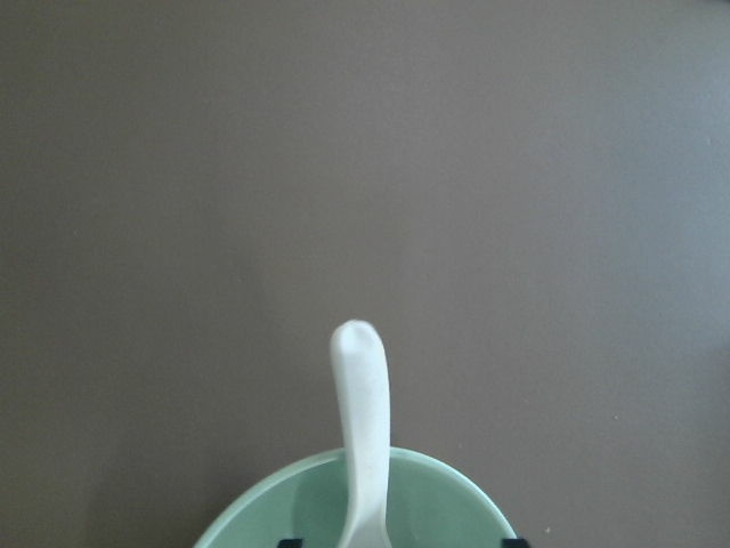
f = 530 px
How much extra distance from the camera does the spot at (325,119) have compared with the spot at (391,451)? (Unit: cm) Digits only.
6.8

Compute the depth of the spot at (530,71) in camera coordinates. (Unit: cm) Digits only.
29.9

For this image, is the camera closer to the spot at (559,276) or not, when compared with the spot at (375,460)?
No

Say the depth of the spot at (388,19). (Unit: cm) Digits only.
27.5

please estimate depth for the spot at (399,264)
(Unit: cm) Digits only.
25.6

